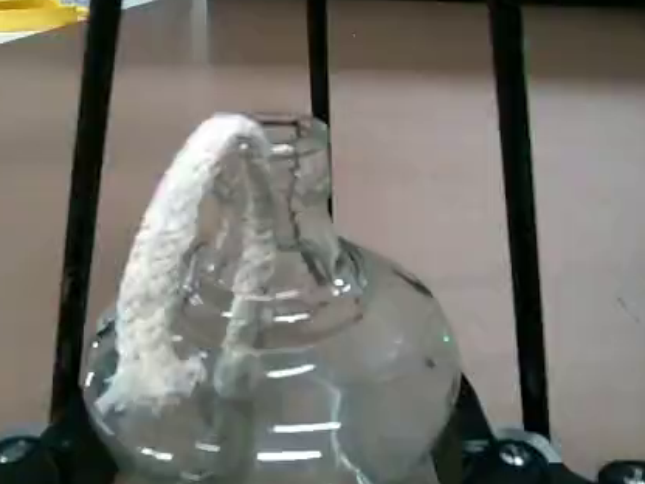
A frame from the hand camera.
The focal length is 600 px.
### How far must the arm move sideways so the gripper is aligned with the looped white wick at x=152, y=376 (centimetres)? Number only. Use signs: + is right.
-1.8

